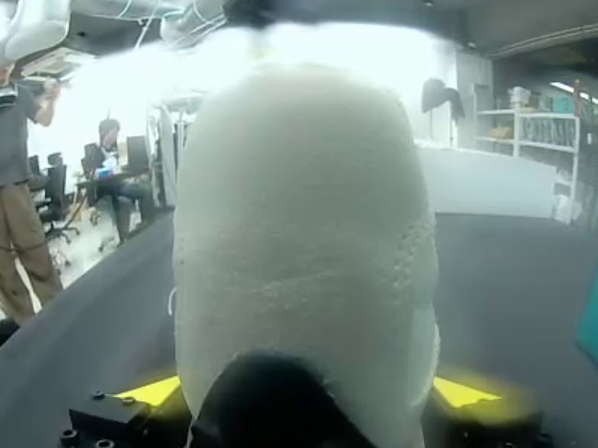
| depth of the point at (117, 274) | 26.4 cm |
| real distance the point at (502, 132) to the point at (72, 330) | 487.1 cm |
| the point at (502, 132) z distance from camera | 370.5 cm |
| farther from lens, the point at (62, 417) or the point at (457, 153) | the point at (457, 153) |
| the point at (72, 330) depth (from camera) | 17.1 cm |
